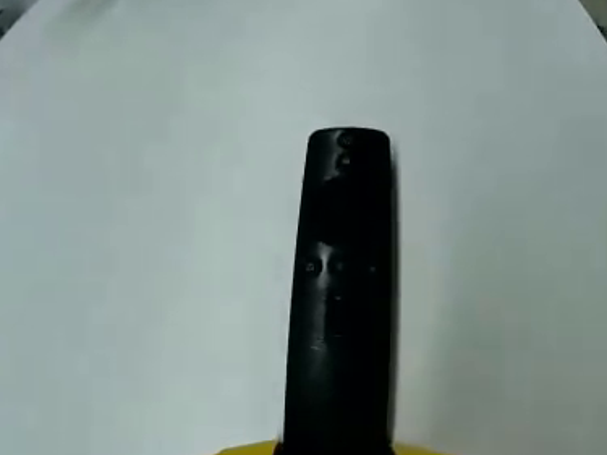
**Question:** At what distance from the camera does the remote at <345, 318> appear? (Unit: centimetres)
**Answer:** 11.6 cm

**Question:** At what distance from the camera does pixel <513, 280> appear? (Unit: centimetres)
**Answer:** 12.8 cm

**Question:** At what distance from the camera does the table at <128, 263> appear? (Unit: centimetres)
**Answer:** 16.1 cm

